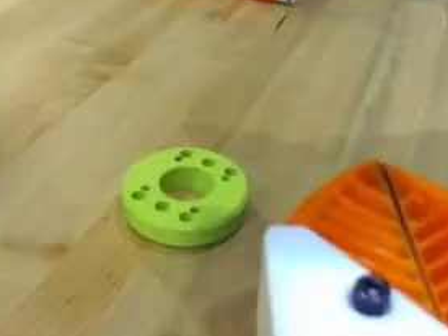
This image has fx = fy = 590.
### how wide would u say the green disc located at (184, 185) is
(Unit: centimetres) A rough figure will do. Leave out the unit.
8

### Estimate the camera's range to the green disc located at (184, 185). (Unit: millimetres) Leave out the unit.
427

